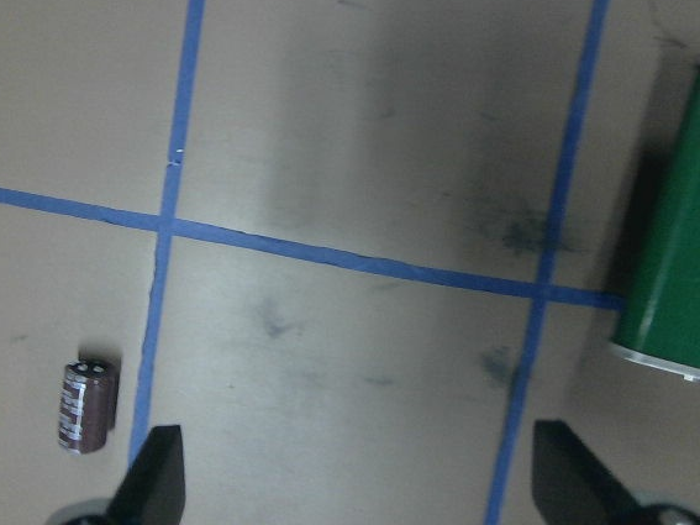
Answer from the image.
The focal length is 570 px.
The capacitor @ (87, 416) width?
In reality, the capacitor @ (87, 416) is 33 millimetres wide.
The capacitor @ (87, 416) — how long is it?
The object referred to as the capacitor @ (87, 416) is roughly 57 millimetres long.
